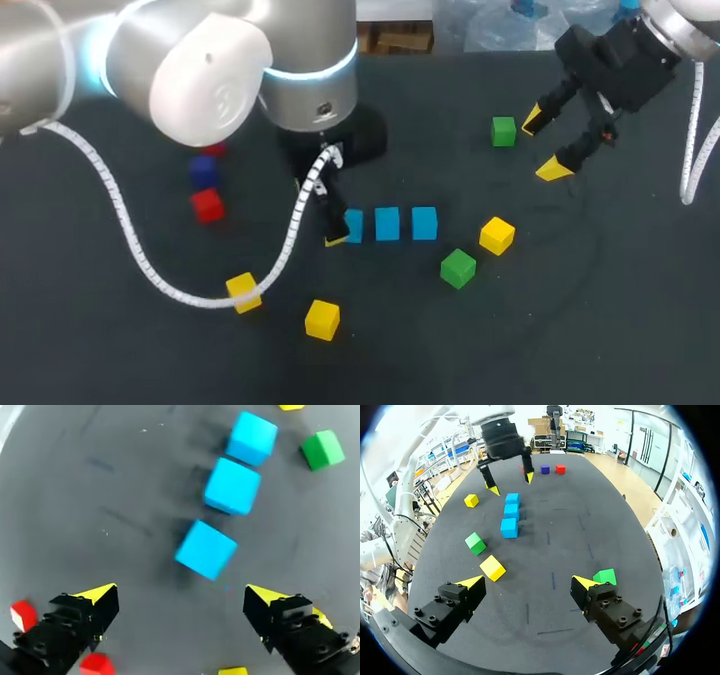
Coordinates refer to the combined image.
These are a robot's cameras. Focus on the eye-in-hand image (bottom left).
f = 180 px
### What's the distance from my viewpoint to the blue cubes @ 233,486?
10.6 cm

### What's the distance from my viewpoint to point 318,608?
13.7 cm

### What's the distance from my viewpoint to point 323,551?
13.2 cm

